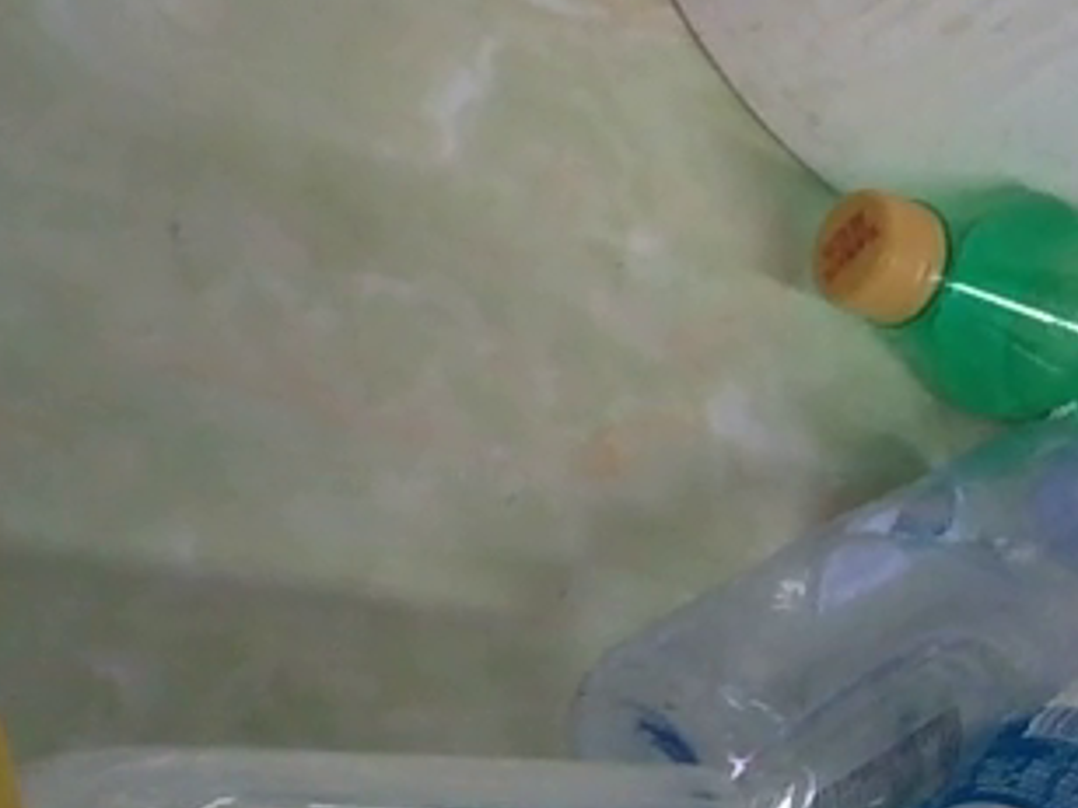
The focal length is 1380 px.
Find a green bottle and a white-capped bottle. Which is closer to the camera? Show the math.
Green bottle: pixel (1023, 309), depth ≈ 33.7 cm
White-capped bottle: pixel (838, 676), depth ≈ 24.3 cm
Comparison: 24.3 < 33.7
Closer to the camera: white-capped bottle
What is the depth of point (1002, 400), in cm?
35.1
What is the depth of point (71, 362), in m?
0.234
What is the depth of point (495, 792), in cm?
18.7
